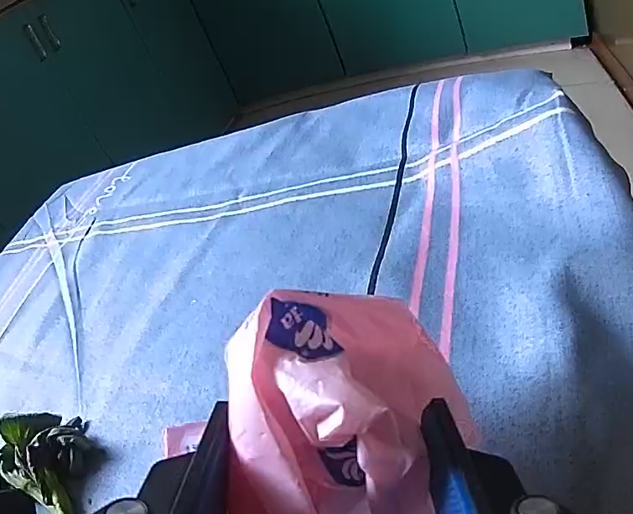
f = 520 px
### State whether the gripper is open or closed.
The gripper is partly open, with its fingers apart on either side of a pink plastic packet.

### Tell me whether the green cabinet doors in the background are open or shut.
The green cabinet doors are shut.

### How far into the scene is the blue-clothed table near (x=511, y=244), counting from the camera? Roughly is fine.
8 inches

### From where this photo was taken, how far away is the wilted greens near (x=45, y=462)? Roughly is fine.
8 inches

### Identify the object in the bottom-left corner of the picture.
A bunch of dark leafy greens

